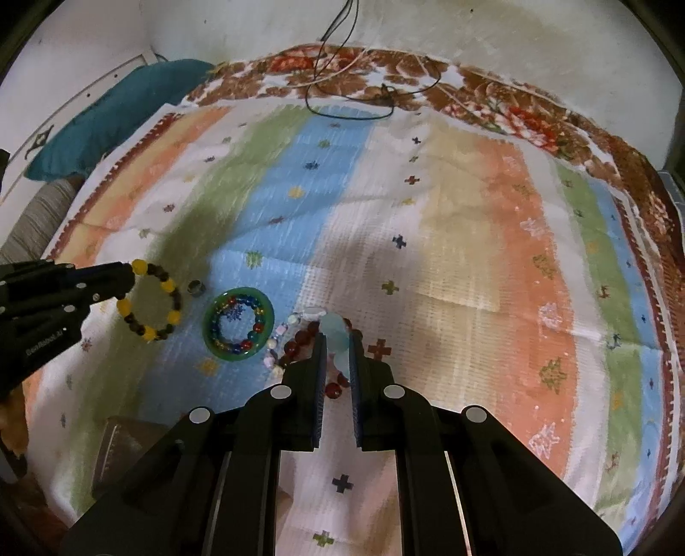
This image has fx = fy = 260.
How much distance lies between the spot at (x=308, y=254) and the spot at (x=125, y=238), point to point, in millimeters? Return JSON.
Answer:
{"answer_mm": 286}
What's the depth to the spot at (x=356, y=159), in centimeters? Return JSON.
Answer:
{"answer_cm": 34.9}
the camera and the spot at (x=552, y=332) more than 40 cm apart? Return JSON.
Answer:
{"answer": false}
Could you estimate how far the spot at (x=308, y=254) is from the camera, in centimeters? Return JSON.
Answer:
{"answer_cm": 26.3}
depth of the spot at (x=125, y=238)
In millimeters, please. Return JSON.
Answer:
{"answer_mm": 286}
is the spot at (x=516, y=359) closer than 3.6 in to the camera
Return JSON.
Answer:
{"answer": false}
